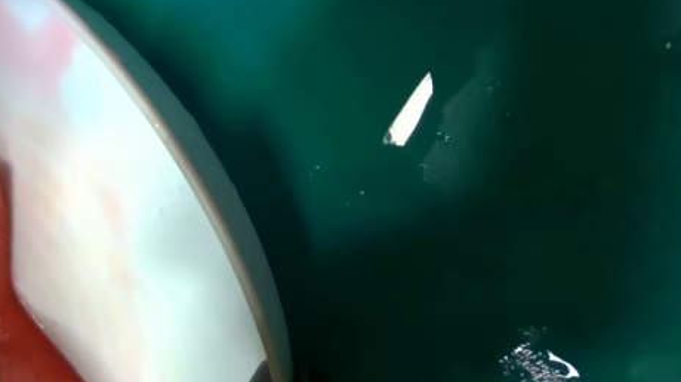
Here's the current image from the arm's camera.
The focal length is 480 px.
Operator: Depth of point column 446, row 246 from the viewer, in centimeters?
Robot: 8.2cm
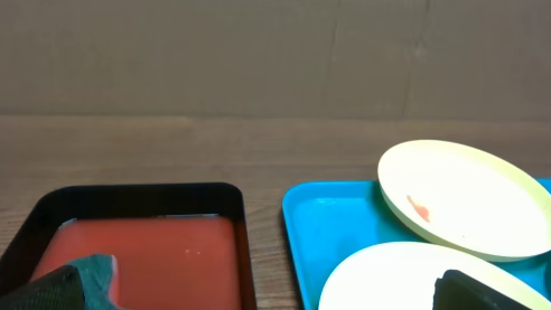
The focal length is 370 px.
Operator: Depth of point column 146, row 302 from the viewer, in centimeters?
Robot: 28.0cm
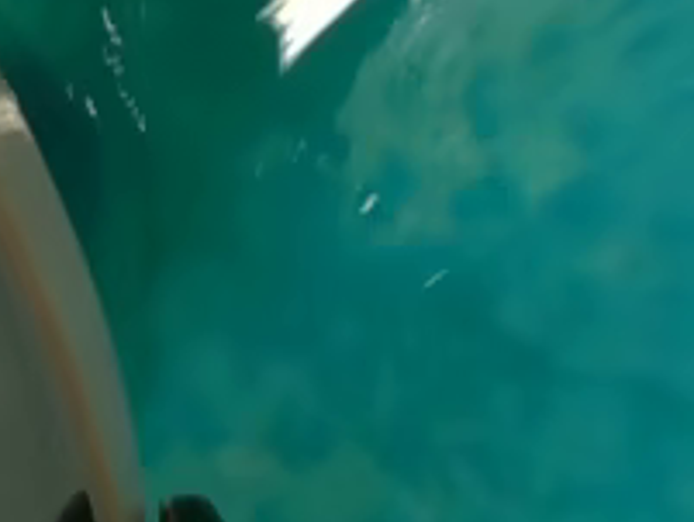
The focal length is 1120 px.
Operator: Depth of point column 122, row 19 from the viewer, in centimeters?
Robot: 18.3cm
